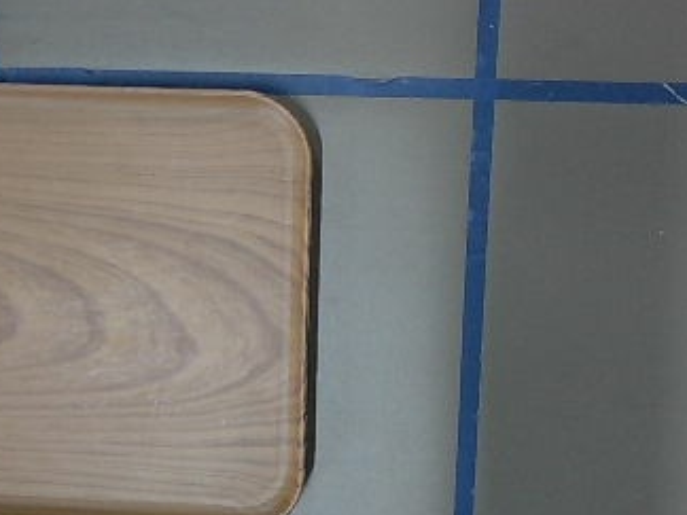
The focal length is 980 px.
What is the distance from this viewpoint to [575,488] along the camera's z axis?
495mm

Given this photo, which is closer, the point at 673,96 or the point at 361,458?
the point at 673,96

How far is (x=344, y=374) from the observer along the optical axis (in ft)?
1.615

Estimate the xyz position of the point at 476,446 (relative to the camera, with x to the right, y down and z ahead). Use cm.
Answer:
(6.7, 9.5, 49.4)

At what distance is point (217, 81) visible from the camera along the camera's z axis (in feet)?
1.547

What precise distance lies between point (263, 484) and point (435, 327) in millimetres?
120

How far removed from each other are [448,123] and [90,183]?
178 mm

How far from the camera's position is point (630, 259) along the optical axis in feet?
1.552

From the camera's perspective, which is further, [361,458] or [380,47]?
[361,458]

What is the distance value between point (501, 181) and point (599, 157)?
0.155 feet

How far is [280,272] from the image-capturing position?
48.4cm

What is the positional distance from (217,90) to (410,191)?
105 mm

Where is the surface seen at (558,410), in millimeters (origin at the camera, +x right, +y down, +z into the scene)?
(107, 76, 488)

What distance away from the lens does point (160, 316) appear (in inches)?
19.38

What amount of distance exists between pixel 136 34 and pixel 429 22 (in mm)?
140

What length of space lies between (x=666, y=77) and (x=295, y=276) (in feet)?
0.657

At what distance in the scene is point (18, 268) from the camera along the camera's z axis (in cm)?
49.3

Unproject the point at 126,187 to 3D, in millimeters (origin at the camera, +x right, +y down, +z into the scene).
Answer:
(-107, -34, 482)

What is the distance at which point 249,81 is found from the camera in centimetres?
47.0

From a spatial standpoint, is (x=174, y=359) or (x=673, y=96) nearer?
(x=673, y=96)

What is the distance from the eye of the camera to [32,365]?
0.501 meters
